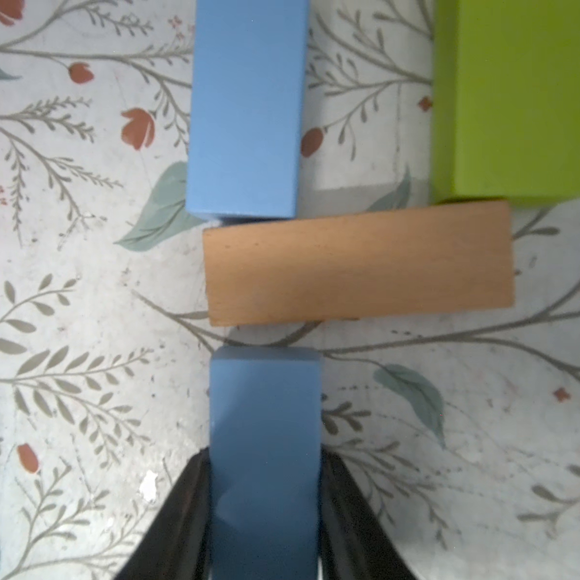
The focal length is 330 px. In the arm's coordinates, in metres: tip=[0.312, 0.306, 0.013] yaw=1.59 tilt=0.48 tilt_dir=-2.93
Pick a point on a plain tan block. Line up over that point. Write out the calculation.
Plain tan block: pixel (417, 260)
Going straight down, the gripper lands at: (271, 472)
Gap right in the picture ≈ 0.036 m
Gap up in the picture ≈ 0.056 m
Picture right, in the arm's axes = (cos(yaw), sin(yaw)) = (cos(1.59), sin(1.59)) = (-0.019, 1.000)
Picture up, in the arm's axes = (-sin(yaw), cos(yaw)) = (-1.000, -0.019)
Move = gap right × picture right + gap up × picture up = 0.036 × (-0.019, 1.000) + 0.056 × (-1.000, -0.019) = (-0.057, 0.035) m
New position = tip + move = (0.312, 0.306) + (-0.057, 0.035) = (0.255, 0.341) m
Distance to move = √((-0.057)² + 0.035²) = 0.067 m
Already lined up (within 0.02 m)? 0.067 ≥ 0.02, so no
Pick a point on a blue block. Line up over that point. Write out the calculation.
Blue block: pixel (265, 387)
Going straight down, the gripper lands at: (271, 472)
Gap right in the picture ≈ 0.000 m
Gap up in the picture ≈ 0.027 m
Picture right, in the arm's axes = (cos(yaw), sin(yaw)) = (cos(1.59), sin(1.59)) = (-0.019, 1.000)
Picture up, in the arm's axes = (-sin(yaw), cos(yaw)) = (-1.000, -0.019)
Move = gap right × picture right + gap up × picture up = 0.000 × (-0.019, 1.000) + 0.027 × (-1.000, -0.019) = (-0.027, -0.001) m
New position = tip + move = (0.312, 0.306) + (-0.027, -0.001) = (0.285, 0.305) m
Distance to move = √((-0.027)² + (-0.001)²) = 0.027 m
Already lined up (within 0.02 m)? 0.027 ≥ 0.02, so no
